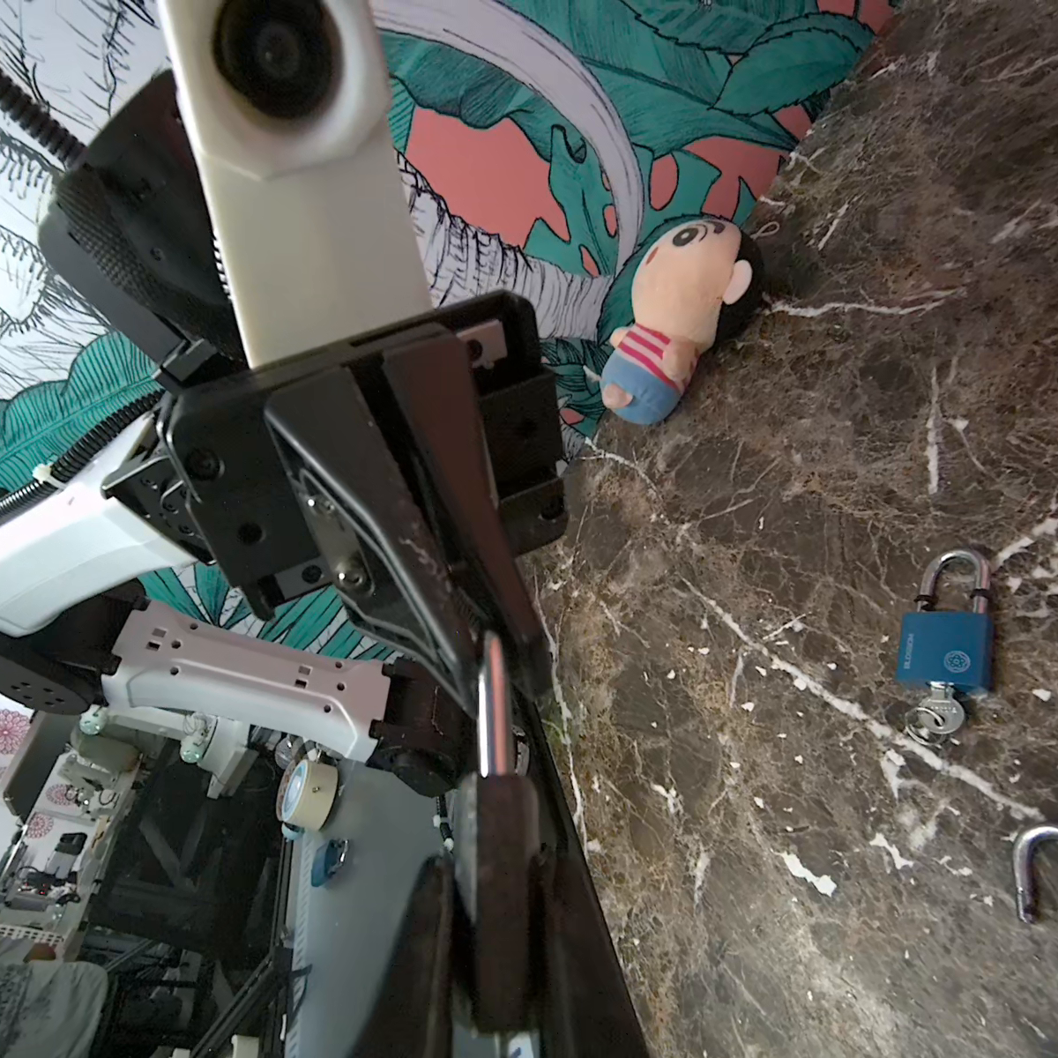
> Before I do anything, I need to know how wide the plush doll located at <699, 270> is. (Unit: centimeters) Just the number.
8.9
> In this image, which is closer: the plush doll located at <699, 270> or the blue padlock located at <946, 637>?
blue padlock
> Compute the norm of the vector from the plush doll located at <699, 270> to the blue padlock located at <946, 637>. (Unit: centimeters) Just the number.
33.1
